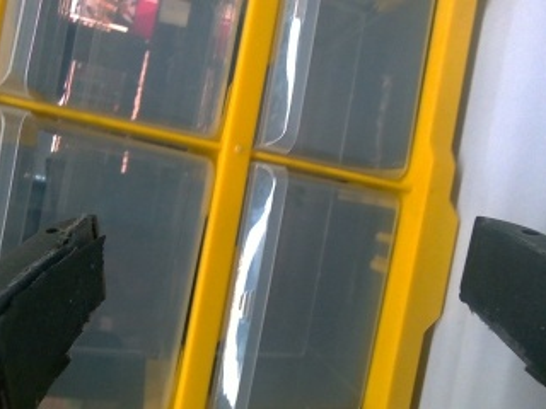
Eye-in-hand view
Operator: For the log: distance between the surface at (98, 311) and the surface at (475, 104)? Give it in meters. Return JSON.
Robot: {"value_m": 0.196}
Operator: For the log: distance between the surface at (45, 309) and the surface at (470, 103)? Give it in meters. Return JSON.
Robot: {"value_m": 0.201}
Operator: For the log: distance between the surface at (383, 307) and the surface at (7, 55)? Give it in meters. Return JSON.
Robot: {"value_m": 0.192}
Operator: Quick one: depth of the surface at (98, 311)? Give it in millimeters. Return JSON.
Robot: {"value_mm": 139}
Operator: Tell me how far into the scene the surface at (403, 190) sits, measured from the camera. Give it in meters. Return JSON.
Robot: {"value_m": 0.185}
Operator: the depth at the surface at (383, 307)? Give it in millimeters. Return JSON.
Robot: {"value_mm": 190}
